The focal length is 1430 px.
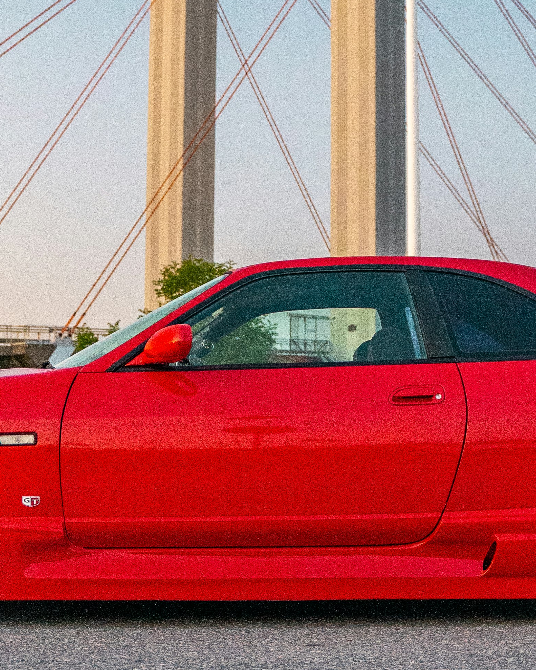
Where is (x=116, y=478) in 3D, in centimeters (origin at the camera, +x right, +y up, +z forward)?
(-52, -49, 499)

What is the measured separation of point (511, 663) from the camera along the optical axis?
429 cm

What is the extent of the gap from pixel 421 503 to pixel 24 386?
1460 mm

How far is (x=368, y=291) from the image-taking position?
5349 mm

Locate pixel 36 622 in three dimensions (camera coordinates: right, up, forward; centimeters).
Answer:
(-81, -100, 513)

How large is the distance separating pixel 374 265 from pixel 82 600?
1678mm

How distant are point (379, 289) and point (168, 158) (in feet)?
114

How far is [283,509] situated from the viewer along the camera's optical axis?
496 centimetres

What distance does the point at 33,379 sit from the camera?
5.19 metres

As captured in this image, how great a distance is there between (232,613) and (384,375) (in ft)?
3.53

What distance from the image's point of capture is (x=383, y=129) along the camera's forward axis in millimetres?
34469

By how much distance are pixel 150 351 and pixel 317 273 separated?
0.73m

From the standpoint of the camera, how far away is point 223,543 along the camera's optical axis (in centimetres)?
498

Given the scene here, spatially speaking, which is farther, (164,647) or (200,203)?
(200,203)

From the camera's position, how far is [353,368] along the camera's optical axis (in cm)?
511

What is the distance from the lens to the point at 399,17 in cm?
3359

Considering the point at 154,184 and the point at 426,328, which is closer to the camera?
the point at 426,328

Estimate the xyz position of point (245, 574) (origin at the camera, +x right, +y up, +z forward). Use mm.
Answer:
(-74, -807, 4954)

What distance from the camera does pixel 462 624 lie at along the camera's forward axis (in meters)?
5.04

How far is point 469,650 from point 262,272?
5.35 ft
